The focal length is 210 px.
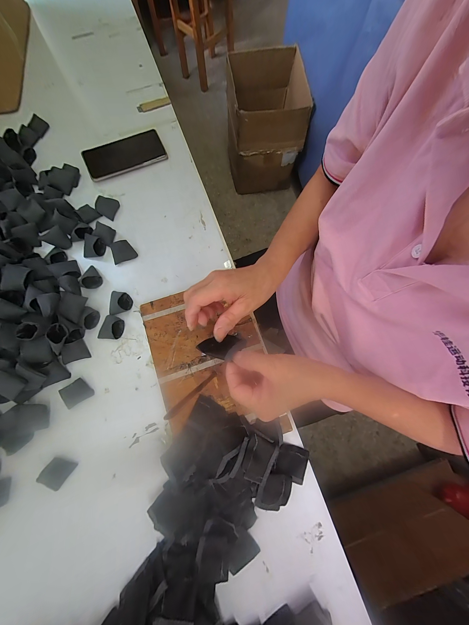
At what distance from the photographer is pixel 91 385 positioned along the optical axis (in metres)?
0.348

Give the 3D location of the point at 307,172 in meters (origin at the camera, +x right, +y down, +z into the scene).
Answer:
(0.370, -0.708, 1.062)

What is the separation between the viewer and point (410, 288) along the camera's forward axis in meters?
0.195

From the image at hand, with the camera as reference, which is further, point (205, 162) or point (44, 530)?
point (205, 162)

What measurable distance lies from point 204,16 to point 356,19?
1.097 meters

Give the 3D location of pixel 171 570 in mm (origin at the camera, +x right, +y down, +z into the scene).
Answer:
(-84, 345, 280)

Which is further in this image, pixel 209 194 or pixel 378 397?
pixel 209 194

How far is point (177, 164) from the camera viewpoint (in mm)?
448

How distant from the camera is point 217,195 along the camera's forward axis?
1.312m

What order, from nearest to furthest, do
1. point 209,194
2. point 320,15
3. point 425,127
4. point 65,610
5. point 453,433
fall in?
point 425,127 → point 453,433 → point 65,610 → point 320,15 → point 209,194

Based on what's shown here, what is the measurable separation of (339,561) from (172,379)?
35.2 cm

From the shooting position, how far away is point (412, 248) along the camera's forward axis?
188 millimetres

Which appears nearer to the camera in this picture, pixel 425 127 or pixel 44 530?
pixel 425 127

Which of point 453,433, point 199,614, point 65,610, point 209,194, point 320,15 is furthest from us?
point 209,194

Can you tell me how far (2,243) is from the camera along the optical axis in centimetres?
35.2

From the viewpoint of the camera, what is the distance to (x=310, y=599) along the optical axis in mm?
287

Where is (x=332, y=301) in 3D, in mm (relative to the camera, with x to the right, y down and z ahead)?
(130, -15, 279)

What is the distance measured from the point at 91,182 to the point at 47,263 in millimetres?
189

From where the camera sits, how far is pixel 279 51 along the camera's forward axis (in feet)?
3.131

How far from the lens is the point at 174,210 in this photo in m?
0.424

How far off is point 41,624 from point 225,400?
0.383 meters

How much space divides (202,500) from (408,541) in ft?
2.507

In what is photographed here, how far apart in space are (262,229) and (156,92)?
84.0cm
